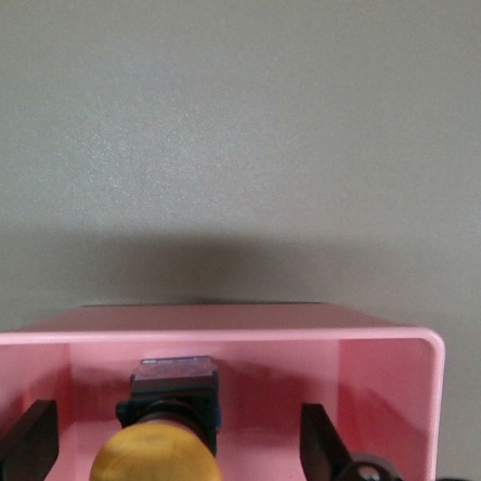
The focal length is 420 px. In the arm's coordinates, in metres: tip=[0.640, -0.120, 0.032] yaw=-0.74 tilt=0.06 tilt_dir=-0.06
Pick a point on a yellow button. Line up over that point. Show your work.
Yellow button: at (157, 471)
Going straight down, the gripper lands at: (183, 414)
Offset right in the picture ≈ -0.006 m
Offset up in the picture ≈ 0.005 m (measured in the arm's xy plane; from this camera angle, the point appears below the landing spot)
Picture right, in the arm's axes = (cos(yaw), sin(yaw)) = (cos(-0.74), sin(-0.74)) = (0.738, -0.674)
Picture up, in the arm's axes = (-sin(yaw), cos(yaw)) = (0.674, 0.738)
Move = offset right × picture right + offset up × picture up = -0.006 × (0.738, -0.674) + 0.005 × (0.674, 0.738) = (-0.001, 0.008) m
Target = tip + move = (0.640, -0.120) + (-0.001, 0.008) = (0.639, -0.112) m
Distance to move = √((-0.001)² + 0.008²) = 0.008 m
Lined up before moving (within 0.02 m)? 0.008 < 0.02, so yes
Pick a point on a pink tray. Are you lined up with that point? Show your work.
Pink tray: at (208, 337)
Going straight down, the gripper lands at: (183, 414)
Offset right in the picture ≈ 0.009 m
Offset up in the picture ≈ 0.039 m
Picture right, in the arm's axes = (cos(yaw), sin(yaw)) = (cos(-0.74), sin(-0.74)) = (0.738, -0.674)
Picture up, in the arm's axes = (-sin(yaw), cos(yaw)) = (0.674, 0.738)
Move = offset right × picture right + offset up × picture up = 0.009 × (0.738, -0.674) + 0.039 × (0.674, 0.738) = (0.033, 0.023) m
Target = tip + move = (0.640, -0.120) + (0.033, 0.023) = (0.673, -0.097) m
Distance to move = √(0.033² + 0.023²) = 0.040 m
Lined up (within 0.02 m)? 0.040 ≥ 0.02, so no
